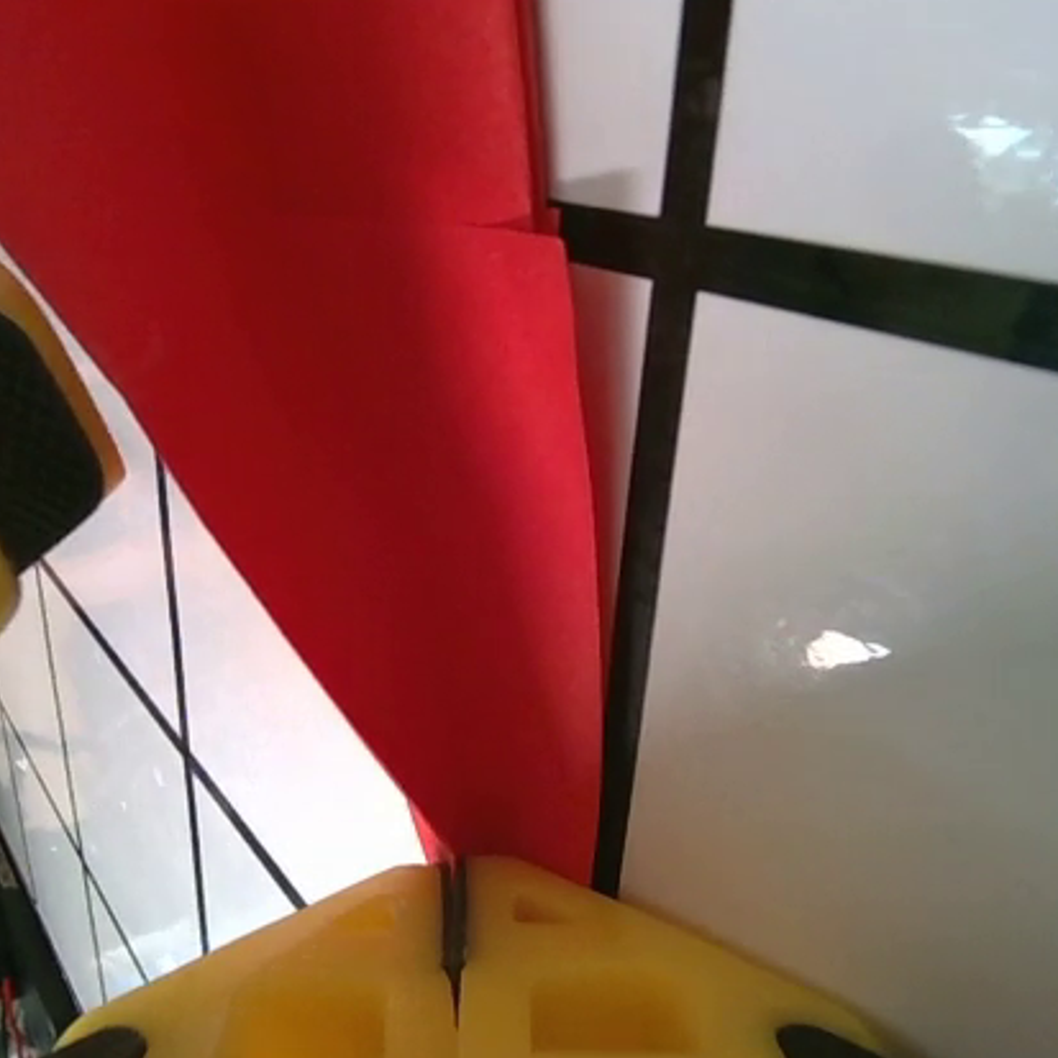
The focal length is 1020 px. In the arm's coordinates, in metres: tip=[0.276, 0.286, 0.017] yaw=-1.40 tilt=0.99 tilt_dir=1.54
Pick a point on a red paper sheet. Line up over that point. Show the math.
Red paper sheet: at (244, 137)
Where the gripper would land: (517, 892)
Gap right in the picture ≈ -0.010 m
Gap up in the picture ≈ 0.068 m
Picture right, in the arm's axes = (cos(yaw), sin(yaw)) = (cos(-1.40), sin(-1.40)) = (0.170, -0.985)
Picture up, in the arm's axes = (-sin(yaw), cos(yaw)) = (0.985, 0.170)
Move = gap right × picture right + gap up × picture up = -0.010 × (0.170, -0.985) + 0.068 × (0.985, 0.170) = (0.065, 0.021) m
New position = tip + move = (0.276, 0.286) + (0.065, 0.021) = (0.341, 0.307) m
Distance to move = √(0.065² + 0.021²) = 0.068 m
Lined up to begin with (within 0.02 m)? 0.068 ≥ 0.02, so no
